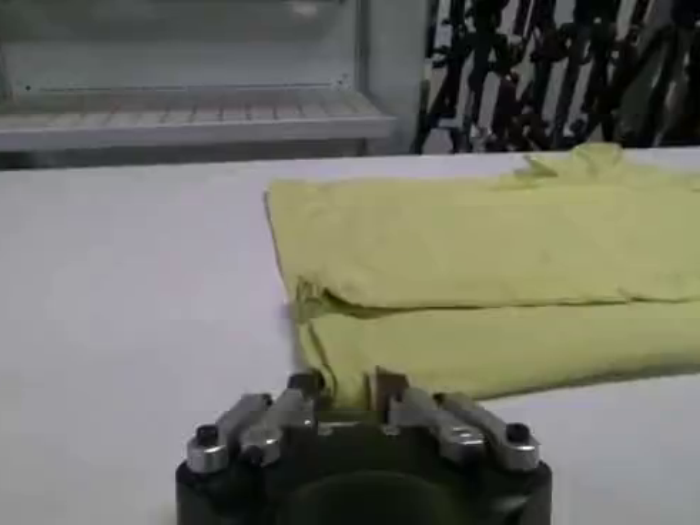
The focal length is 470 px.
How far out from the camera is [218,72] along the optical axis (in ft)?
3.91

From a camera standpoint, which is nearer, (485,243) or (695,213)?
(485,243)

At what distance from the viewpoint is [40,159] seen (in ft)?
3.78

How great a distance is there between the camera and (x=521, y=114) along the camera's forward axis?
3.851 feet

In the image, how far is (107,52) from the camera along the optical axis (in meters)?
1.11

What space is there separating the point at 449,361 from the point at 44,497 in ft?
0.62

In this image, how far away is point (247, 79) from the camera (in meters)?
1.22

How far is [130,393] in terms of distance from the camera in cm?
21.6

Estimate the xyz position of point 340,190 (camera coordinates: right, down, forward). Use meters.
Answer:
(-0.011, -0.069, 0.452)

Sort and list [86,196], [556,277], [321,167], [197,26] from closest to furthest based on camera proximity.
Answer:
[556,277] → [86,196] → [321,167] → [197,26]

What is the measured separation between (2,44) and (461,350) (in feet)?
4.30

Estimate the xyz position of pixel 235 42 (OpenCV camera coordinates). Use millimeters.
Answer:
(-288, -553, 1169)

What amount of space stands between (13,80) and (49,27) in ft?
0.52

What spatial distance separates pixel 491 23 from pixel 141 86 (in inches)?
33.49

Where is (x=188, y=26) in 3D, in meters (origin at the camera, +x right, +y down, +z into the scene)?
(-0.395, -0.577, 1.128)

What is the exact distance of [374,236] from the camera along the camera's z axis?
37.2 cm

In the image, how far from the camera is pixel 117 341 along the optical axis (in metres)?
0.25

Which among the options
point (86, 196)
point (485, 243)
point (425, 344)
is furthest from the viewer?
point (86, 196)

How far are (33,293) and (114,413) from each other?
5.16 inches

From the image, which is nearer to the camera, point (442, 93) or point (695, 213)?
point (695, 213)

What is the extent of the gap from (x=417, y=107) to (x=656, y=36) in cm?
81.0

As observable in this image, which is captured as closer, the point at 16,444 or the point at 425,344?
the point at 16,444

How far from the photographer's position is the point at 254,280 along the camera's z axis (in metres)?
0.31
